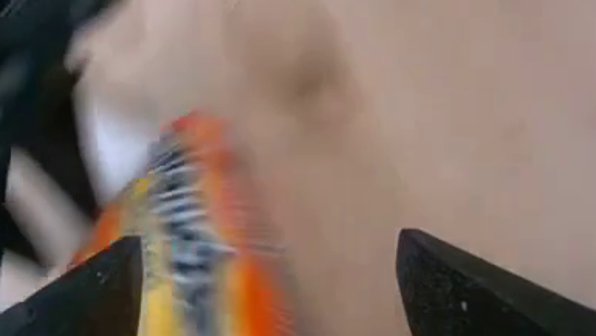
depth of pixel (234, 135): 18.8 centimetres.
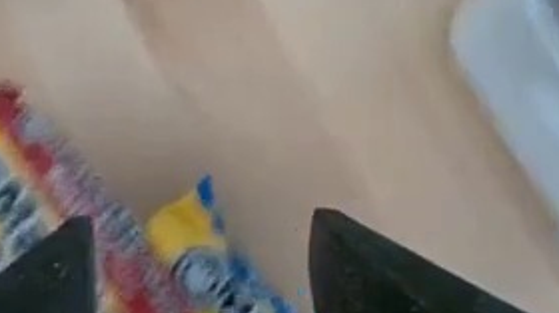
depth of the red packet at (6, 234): 19.5 centimetres.
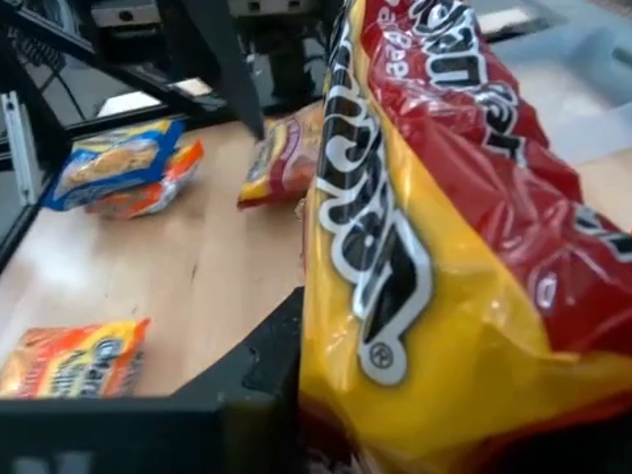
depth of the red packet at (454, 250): 5.8 centimetres.
